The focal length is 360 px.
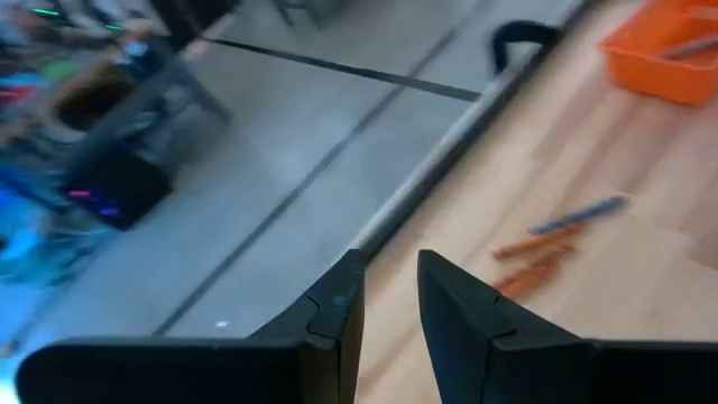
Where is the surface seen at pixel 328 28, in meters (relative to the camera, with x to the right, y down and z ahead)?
(-0.300, -1.594, 3.271)

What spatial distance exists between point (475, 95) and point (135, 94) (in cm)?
234.6

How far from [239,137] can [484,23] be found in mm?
1876

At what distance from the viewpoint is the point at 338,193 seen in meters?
1.893

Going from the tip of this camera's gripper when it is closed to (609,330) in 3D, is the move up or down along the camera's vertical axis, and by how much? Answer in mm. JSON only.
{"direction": "down", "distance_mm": 81}

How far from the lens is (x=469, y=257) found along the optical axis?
0.377 meters

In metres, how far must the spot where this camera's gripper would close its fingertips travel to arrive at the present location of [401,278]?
0.295

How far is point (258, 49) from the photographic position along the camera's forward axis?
3.754m

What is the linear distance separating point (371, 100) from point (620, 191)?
81.07 inches

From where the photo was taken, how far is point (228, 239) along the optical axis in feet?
6.741

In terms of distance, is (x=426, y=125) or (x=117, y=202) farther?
(x=117, y=202)

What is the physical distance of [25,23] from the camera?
2510mm

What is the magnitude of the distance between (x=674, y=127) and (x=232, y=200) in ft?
7.270

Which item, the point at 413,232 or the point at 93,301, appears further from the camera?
the point at 93,301

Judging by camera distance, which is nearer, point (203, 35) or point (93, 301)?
point (93, 301)

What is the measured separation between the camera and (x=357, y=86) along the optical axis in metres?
2.474

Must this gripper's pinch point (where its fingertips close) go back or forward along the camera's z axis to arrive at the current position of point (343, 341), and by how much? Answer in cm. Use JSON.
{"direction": "back", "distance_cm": 5.1}

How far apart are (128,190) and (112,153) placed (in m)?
0.274

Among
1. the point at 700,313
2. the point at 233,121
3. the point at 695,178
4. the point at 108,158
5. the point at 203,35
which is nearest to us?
the point at 700,313

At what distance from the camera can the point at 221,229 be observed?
7.028ft

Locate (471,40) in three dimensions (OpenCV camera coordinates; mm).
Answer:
(681, -1011, 2228)

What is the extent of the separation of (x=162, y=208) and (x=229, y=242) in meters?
0.913

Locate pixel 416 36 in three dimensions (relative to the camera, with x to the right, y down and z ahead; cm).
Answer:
(38.9, -118.3, 254.2)

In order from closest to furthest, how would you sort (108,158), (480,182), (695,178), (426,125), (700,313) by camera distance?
(700,313)
(695,178)
(480,182)
(426,125)
(108,158)

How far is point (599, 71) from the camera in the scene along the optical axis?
453mm

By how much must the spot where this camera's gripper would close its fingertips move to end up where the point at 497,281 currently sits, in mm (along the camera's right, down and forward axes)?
(121, 54, 239)

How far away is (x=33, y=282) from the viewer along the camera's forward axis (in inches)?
107.43
